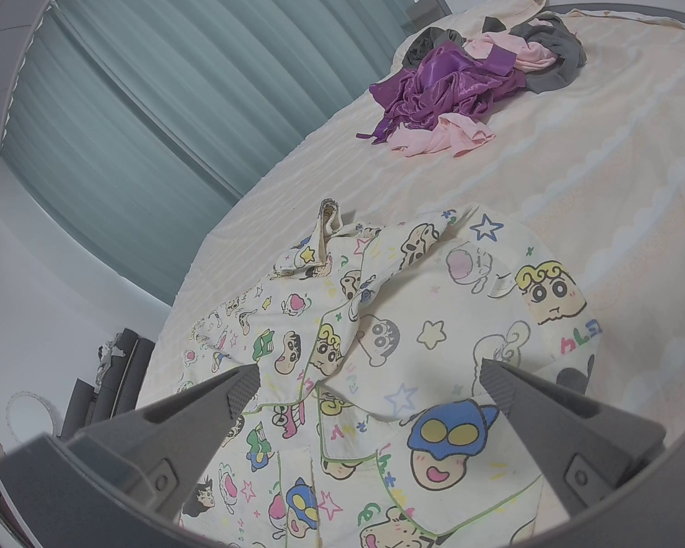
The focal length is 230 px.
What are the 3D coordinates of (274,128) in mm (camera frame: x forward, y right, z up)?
(1285, -442, 897)

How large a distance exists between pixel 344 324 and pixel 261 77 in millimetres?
1533

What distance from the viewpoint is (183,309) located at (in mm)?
768

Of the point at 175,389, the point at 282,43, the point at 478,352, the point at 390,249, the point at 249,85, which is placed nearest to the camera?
the point at 478,352

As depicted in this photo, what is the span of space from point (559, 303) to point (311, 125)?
155.8cm

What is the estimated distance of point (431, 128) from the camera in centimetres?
30.7

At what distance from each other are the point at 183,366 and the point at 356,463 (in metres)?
0.517

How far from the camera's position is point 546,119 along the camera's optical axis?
0.583ft

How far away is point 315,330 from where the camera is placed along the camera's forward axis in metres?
0.244

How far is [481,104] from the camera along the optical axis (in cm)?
23.2

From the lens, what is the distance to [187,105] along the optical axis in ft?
3.587

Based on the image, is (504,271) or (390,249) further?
(390,249)

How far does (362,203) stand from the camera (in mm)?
338

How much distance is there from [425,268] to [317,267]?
0.161 metres

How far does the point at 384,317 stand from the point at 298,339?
0.347 ft

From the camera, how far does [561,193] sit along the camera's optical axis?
14.1 cm

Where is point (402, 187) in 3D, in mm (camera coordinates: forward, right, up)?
(293, 79, 114)

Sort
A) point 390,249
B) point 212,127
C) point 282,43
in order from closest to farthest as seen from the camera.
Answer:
point 390,249 → point 282,43 → point 212,127

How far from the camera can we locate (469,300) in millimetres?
160

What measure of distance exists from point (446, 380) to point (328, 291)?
159mm

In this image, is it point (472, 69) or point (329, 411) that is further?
point (472, 69)

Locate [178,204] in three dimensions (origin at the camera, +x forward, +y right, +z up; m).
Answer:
(1.527, -1.241, 0.486)
